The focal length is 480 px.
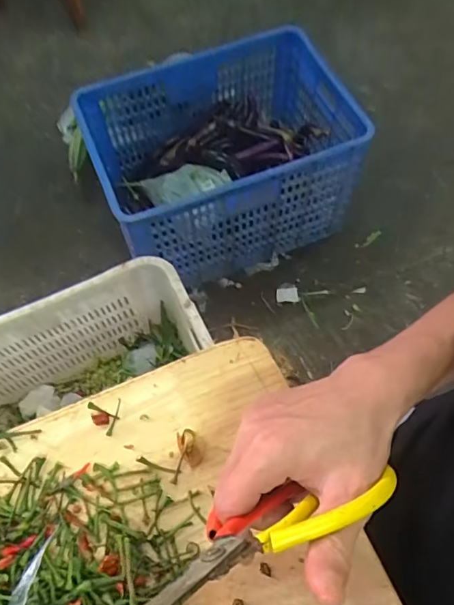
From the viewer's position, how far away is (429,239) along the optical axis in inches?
53.51

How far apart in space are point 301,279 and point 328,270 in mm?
89

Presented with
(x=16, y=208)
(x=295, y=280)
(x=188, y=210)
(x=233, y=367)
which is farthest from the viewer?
(x=16, y=208)

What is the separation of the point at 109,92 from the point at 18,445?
3.312 feet

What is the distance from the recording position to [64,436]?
0.390 m

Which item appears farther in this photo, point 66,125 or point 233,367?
point 66,125

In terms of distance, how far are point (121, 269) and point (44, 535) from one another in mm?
698

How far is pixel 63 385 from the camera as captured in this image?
46.82 inches

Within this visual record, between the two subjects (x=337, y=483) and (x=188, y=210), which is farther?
(x=188, y=210)

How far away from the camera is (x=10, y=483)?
37.2cm

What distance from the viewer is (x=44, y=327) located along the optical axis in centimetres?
101.1

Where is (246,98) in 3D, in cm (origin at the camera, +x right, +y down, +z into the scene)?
(5.6, -59.6, 142.6)

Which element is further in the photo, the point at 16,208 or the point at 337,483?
the point at 16,208

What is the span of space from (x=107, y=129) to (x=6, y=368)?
2.148ft

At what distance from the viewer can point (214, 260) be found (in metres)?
1.249

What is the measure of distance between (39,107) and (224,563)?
169.3cm

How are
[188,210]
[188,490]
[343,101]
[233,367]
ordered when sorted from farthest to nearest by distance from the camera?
1. [343,101]
2. [188,210]
3. [233,367]
4. [188,490]

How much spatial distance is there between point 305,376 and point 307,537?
96.1cm

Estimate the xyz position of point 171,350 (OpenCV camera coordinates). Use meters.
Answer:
(-0.127, 0.112, 1.106)

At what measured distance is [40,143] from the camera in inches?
63.20

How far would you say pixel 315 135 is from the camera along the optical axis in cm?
134.1

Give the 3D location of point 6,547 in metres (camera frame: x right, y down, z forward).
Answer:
(-0.160, 0.178, 0.343)

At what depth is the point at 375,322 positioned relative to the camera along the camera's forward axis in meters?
1.246
